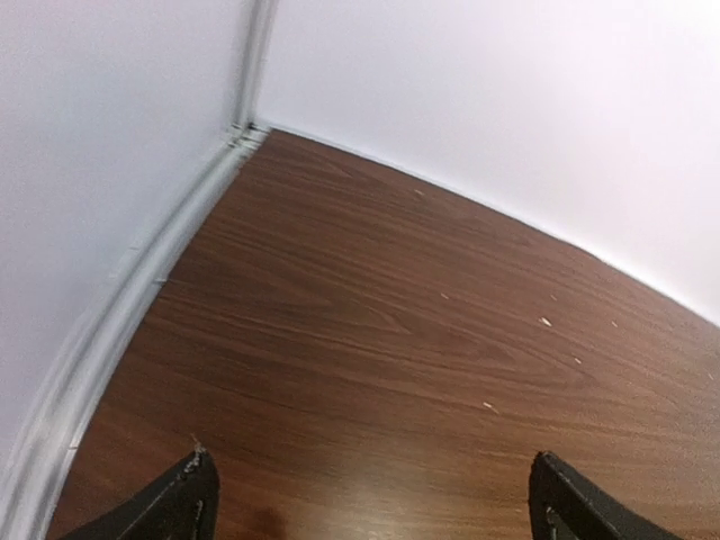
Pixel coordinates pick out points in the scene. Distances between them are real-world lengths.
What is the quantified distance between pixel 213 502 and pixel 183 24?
326 millimetres

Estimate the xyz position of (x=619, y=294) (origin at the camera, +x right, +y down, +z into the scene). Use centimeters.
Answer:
(37.0, 1.9, 48.1)

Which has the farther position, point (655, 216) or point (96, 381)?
point (655, 216)

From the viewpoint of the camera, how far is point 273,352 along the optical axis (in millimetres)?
260

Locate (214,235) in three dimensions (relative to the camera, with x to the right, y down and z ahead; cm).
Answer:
(-13.6, -4.0, 31.0)

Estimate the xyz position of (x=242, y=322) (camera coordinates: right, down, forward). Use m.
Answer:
(-0.094, 0.030, 0.267)

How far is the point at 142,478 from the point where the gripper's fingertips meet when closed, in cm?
17.0

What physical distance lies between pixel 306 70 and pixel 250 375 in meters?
0.373

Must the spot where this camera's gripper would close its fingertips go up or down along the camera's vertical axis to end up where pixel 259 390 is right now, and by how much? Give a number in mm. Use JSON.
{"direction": "down", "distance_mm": 20}

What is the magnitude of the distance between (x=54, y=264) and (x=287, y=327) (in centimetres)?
17.3

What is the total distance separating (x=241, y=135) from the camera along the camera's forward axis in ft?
1.384

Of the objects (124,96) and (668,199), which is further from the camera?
(668,199)

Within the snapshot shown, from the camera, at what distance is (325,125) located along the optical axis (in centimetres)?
47.5

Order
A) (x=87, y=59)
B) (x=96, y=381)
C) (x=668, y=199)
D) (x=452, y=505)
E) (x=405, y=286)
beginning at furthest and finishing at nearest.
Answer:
(x=668, y=199)
(x=405, y=286)
(x=452, y=505)
(x=96, y=381)
(x=87, y=59)

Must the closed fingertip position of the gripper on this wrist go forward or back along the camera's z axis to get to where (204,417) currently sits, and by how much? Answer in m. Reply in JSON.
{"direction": "forward", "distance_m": 0.120}

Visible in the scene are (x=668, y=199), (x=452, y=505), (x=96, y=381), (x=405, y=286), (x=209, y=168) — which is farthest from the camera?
(x=668, y=199)

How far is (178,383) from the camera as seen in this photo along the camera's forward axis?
0.221 meters

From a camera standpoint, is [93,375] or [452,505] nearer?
[93,375]

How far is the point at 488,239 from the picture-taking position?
0.443 meters

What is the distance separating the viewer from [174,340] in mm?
239

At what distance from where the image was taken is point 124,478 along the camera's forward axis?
170 mm

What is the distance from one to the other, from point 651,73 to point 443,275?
1.265ft

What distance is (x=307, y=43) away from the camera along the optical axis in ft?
1.293

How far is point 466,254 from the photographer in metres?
0.406

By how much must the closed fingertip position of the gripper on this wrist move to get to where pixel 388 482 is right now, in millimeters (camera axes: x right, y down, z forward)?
(11, 79, 132)

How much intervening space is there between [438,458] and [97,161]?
1.027 ft

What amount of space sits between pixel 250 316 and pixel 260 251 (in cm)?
6.8
